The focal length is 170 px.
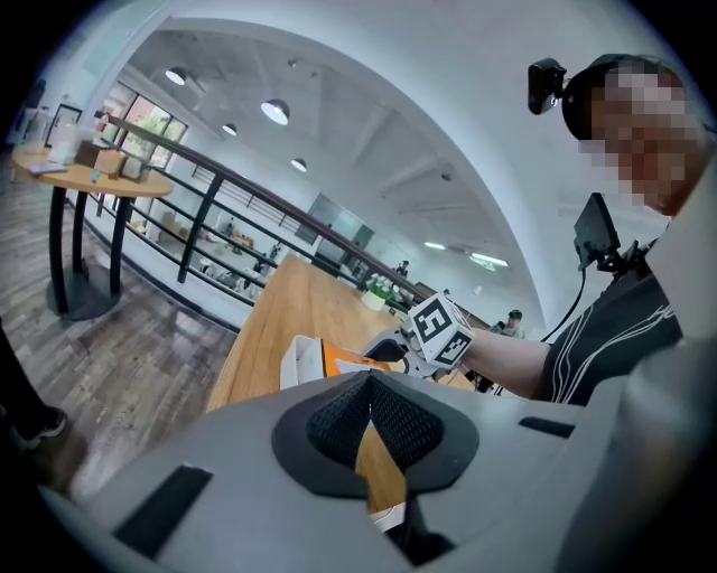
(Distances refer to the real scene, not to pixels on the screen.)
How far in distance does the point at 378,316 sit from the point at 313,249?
16.665 feet

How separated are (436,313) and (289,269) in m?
0.625

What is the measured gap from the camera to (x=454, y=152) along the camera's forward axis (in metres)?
1.156

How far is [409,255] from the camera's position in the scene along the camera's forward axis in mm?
7032

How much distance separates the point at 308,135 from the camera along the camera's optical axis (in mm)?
4448

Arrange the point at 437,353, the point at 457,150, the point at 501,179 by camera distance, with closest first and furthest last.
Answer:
the point at 437,353 < the point at 457,150 < the point at 501,179

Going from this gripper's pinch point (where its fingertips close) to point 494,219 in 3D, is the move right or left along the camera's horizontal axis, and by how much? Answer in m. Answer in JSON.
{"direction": "right", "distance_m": 1.509}

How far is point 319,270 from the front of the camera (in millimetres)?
963

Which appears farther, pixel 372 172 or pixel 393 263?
pixel 393 263

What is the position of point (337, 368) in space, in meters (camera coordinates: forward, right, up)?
(0.213, -0.035, -0.110)

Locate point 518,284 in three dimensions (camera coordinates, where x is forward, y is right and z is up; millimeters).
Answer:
(4106, 4686, 63)

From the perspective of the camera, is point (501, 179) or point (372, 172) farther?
point (372, 172)

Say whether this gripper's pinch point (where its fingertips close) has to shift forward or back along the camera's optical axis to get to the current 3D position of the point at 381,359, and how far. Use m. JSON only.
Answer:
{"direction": "forward", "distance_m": 0.227}

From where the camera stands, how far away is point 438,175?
3404mm

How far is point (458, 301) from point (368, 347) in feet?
20.011

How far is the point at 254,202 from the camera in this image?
523.2 centimetres

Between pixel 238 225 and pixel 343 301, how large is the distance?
7.277m

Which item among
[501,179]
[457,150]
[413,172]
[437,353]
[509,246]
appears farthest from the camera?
[413,172]

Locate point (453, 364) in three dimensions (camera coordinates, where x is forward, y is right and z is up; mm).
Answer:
(233, 139, -121)

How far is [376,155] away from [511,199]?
4165 millimetres

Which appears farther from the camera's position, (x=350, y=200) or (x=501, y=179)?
(x=350, y=200)

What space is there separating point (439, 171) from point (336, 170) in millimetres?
3903

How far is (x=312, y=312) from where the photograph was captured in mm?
489

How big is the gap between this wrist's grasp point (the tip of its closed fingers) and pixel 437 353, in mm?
135

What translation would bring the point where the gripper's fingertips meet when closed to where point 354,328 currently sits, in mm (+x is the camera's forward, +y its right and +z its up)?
(465, -40, -91)

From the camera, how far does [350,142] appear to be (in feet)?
13.502

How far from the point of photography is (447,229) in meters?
5.515
